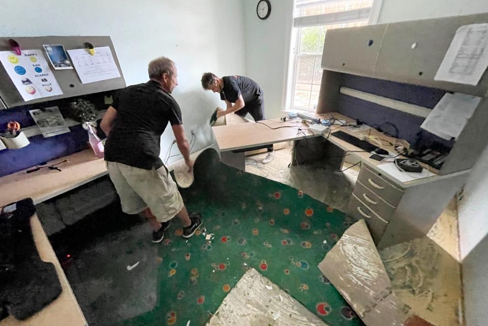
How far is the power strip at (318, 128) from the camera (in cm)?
197.8
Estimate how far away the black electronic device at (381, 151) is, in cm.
155.1
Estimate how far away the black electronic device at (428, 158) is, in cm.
139.7
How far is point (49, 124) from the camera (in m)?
1.541
